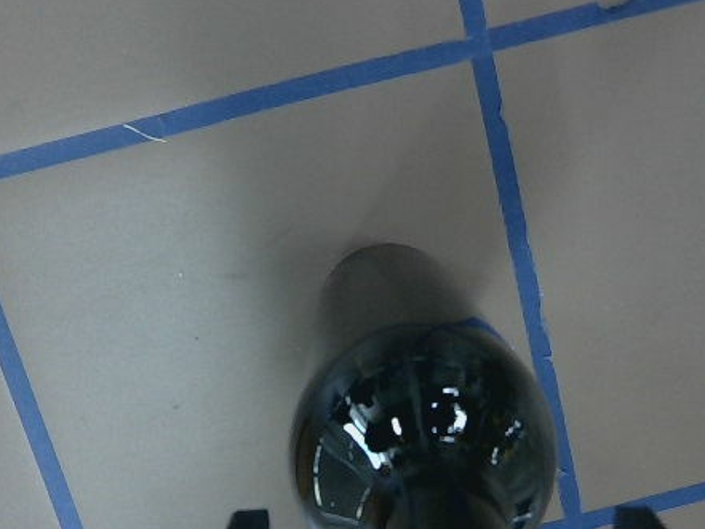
distance from camera to the surface at (483, 72)? Roughly is fine.
32 centimeters
Find out if the surface at (429, 136) is farther than 20 centimeters from the camera
yep
camera to the surface at (85, 353) distance pls
Roughly is fine.
35 centimeters
Which is the far one, the surface at (424, 459) or the surface at (291, 27)?
the surface at (291, 27)
depth from camera for the surface at (248, 274)
Roughly is fine.
34 centimeters
More than 80 centimeters between the camera and the surface at (154, 376)?
nope
